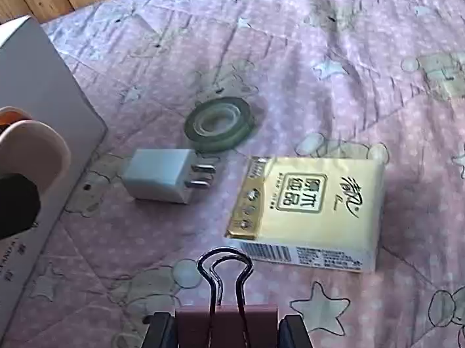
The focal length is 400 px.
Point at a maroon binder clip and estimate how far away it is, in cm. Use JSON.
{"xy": [231, 337], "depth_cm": 12.2}
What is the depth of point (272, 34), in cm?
33.5
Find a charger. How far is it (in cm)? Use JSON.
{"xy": [155, 174], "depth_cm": 24.7}
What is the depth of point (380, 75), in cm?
26.4
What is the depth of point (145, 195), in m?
0.258
